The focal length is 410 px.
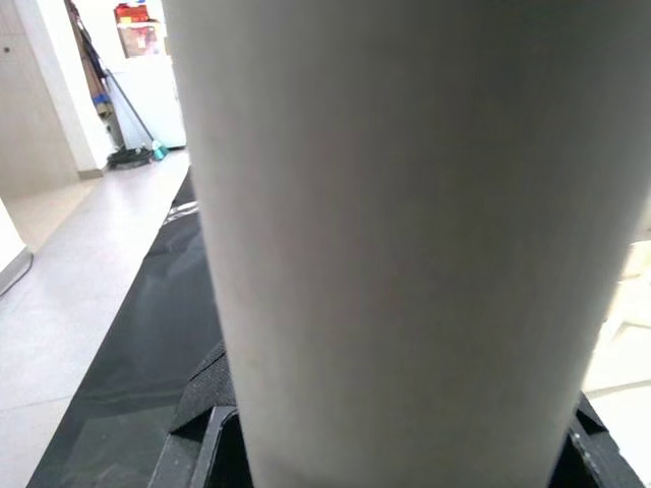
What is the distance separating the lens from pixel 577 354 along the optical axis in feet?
0.177

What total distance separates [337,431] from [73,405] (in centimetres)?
28.5

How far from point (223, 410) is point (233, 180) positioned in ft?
0.129

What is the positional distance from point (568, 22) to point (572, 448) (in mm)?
61

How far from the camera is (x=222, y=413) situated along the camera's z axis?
65 mm

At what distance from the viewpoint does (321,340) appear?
5.1cm

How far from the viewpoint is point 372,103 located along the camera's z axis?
4.1 cm

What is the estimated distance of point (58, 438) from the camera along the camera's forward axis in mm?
249

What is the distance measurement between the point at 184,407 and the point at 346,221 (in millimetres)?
47

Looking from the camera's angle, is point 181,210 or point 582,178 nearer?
point 582,178

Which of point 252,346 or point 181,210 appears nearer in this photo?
point 252,346

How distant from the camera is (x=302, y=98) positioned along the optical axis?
0.042 metres

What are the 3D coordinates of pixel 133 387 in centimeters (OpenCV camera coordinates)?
(-13.2, 10.2, 27.8)

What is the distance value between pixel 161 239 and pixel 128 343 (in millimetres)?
183

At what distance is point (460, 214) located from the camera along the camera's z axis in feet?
0.143

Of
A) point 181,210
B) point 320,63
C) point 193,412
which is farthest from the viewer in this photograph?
point 181,210

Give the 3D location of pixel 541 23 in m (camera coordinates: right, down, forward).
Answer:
(0.020, -0.020, 0.039)

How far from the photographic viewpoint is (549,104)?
1.61 inches

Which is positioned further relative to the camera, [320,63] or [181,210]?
[181,210]

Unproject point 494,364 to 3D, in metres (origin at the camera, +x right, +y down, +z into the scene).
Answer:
(0.021, 0.016, 0.051)

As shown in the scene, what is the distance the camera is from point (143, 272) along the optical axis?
1.349 ft

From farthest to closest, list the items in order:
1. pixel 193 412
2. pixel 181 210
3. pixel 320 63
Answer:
pixel 181 210 > pixel 193 412 > pixel 320 63

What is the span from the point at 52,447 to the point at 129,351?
7.9 cm
